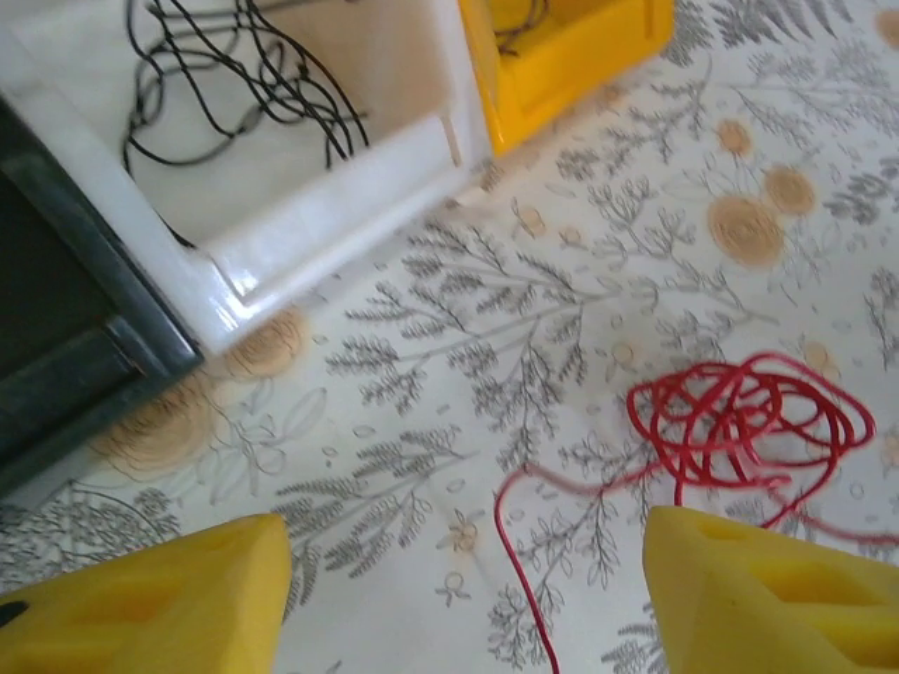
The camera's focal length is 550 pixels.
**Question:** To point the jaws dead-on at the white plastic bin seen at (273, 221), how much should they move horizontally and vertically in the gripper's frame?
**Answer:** 5.5 centimetres to the left; 3.3 centimetres up.

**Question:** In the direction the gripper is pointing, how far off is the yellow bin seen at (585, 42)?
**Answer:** 17.7 centimetres.

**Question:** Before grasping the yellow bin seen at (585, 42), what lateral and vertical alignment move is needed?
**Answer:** 5.0 centimetres to the right; 8.3 centimetres up.

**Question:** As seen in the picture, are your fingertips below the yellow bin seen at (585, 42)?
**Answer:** Yes.

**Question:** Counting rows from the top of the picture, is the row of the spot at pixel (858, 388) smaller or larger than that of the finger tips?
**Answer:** Smaller.

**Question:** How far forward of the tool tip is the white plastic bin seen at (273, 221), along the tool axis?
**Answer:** 8.8 centimetres.

